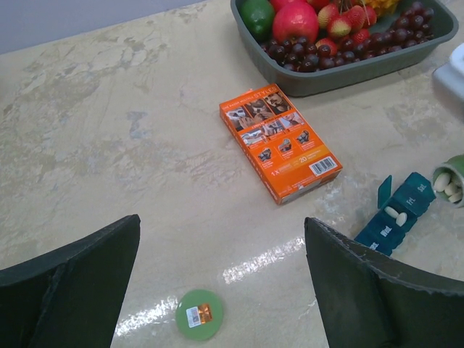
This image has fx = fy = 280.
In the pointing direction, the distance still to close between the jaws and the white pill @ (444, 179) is 8.4 cm.
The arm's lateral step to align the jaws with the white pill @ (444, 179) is 19.6 cm to the right.
